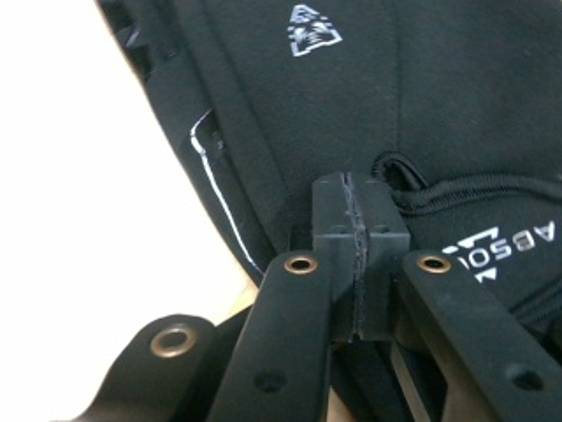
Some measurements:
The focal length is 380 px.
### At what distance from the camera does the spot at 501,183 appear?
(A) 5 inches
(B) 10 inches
A

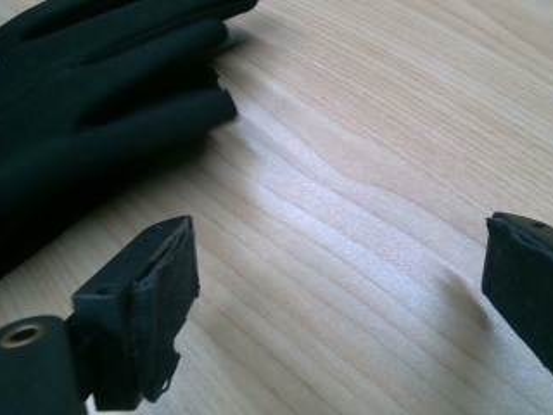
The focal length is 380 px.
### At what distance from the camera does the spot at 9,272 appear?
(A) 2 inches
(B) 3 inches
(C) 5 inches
C

